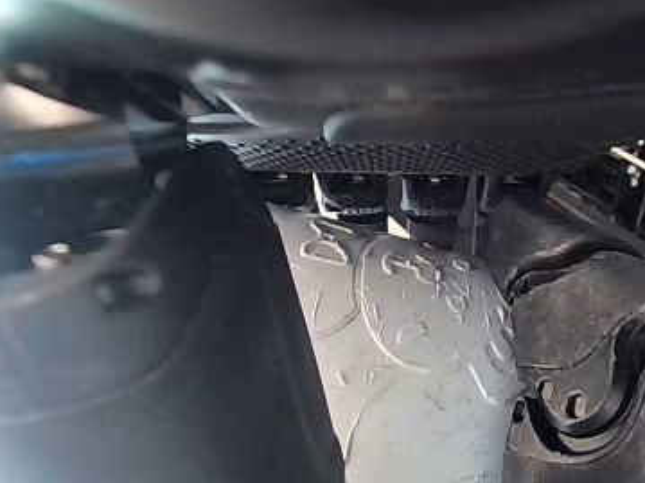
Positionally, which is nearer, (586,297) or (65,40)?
(65,40)

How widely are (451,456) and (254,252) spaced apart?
0.049 m

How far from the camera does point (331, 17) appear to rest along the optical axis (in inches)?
1.91

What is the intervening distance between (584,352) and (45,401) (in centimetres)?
7.5

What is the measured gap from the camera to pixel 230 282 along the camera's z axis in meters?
0.062

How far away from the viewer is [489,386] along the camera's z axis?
0.089 meters

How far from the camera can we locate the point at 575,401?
0.273 ft

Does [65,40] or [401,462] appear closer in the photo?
[65,40]

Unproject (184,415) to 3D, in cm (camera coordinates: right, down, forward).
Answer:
(-1.4, 1.8, 5.9)

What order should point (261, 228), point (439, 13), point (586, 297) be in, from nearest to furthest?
point (439, 13) → point (261, 228) → point (586, 297)

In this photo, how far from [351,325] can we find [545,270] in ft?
0.123

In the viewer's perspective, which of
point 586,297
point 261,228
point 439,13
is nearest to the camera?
point 439,13

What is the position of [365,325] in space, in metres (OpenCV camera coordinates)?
(0.007, 0.014, 0.092)

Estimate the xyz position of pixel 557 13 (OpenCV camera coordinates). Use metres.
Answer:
(0.021, -0.021, 0.046)

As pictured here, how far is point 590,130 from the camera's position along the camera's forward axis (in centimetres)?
6.1

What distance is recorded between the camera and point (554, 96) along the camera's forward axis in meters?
0.054

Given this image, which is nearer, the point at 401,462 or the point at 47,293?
the point at 47,293

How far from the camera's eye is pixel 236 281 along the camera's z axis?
63mm

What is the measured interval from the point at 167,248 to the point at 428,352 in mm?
50

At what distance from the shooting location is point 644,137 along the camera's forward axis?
0.064 metres

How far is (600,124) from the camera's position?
0.060 m

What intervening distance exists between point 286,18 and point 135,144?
0.020 metres
